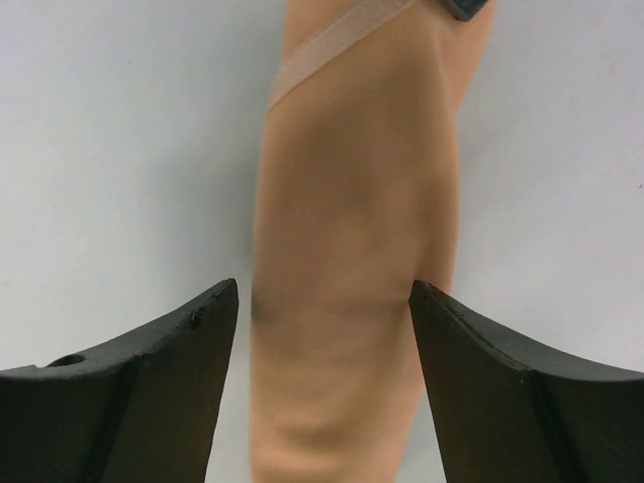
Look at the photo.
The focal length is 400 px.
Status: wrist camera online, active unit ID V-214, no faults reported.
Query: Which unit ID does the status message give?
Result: V-214
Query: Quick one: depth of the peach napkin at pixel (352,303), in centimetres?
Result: 15.2 cm.
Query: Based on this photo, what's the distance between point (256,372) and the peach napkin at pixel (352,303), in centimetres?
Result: 5.1 cm.
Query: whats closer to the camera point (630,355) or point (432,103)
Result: Point (432,103).
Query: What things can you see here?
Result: Peach-tan cloth, two dark gripper fingers, part of a dark object, light grey surface
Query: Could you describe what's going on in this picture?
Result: A long piece of peach-tan fabric lies folded on a plain, light grey surface, running from the top of the view to the bottom. Two dark gripper fingers reach in from the lower left and lower right, on either side of it. A small part of a dark object shows at the top edge.
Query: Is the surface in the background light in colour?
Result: Yes, it's a light grey.
